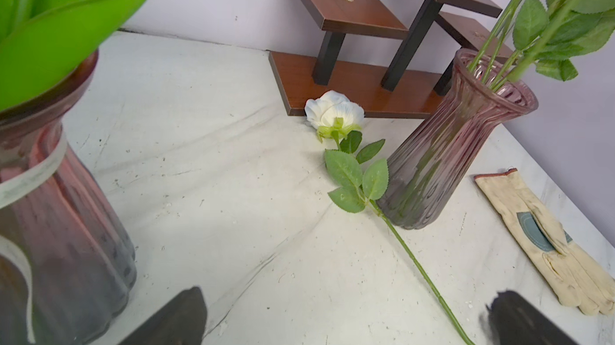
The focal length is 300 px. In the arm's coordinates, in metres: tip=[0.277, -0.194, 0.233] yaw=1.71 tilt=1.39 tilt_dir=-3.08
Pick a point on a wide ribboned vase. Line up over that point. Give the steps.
Wide ribboned vase: at (25, 245)
Going straight down, the gripper lands: below the picture
Gap right in the picture ≈ -0.132 m
Gap up in the picture ≈ 0.036 m
Picture right, in the arm's axes = (cos(yaw), sin(yaw)) = (cos(1.71), sin(1.71)) = (-0.139, 0.990)
Picture up, in the arm's axes = (-sin(yaw), cos(yaw)) = (-0.990, -0.139)
Move = gap right × picture right + gap up × picture up = -0.132 × (-0.139, 0.990) + 0.036 × (-0.990, -0.139) = (-0.017, -0.136) m
New position = tip + move = (0.277, -0.194) + (-0.017, -0.136) = (0.260, -0.330) m
Distance to move = √((-0.017)² + (-0.136)²) = 0.137 m
Already lined up (within 0.02 m)? 0.137 ≥ 0.02, so no
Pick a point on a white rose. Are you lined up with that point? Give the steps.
White rose: at (333, 110)
Going straight down, the gripper lands: below the picture
Gap right in the picture ≈ 0.029 m
Gap up in the picture ≈ 0.333 m
Picture right, in the arm's axes = (cos(yaw), sin(yaw)) = (cos(1.71), sin(1.71)) = (-0.139, 0.990)
Picture up, in the arm's axes = (-sin(yaw), cos(yaw)) = (-0.990, -0.139)
Move = gap right × picture right + gap up × picture up = 0.029 × (-0.139, 0.990) + 0.333 × (-0.990, -0.139) = (-0.334, -0.018) m
New position = tip + move = (0.277, -0.194) + (-0.334, -0.018) = (-0.057, -0.212) m
Distance to move = √((-0.334)² + (-0.018)²) = 0.334 m
Lined up (within 0.02 m)? 0.334 ≥ 0.02, so no
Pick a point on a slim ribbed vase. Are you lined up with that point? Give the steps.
Slim ribbed vase: at (448, 152)
Going straight down, the gripper lands: below the picture
Gap right in the picture ≈ 0.147 m
Gap up in the picture ≈ 0.215 m
Picture right, in the arm's axes = (cos(yaw), sin(yaw)) = (cos(1.71), sin(1.71)) = (-0.139, 0.990)
Picture up, in the arm's axes = (-sin(yaw), cos(yaw)) = (-0.990, -0.139)
Move = gap right × picture right + gap up × picture up = 0.147 × (-0.139, 0.990) + 0.215 × (-0.990, -0.139) = (-0.233, 0.116) m
New position = tip + move = (0.277, -0.194) + (-0.233, 0.116) = (0.044, -0.078) m
Distance to move = √((-0.233)² + 0.116²) = 0.260 m
Lined up (within 0.02 m)? 0.260 ≥ 0.02, so no
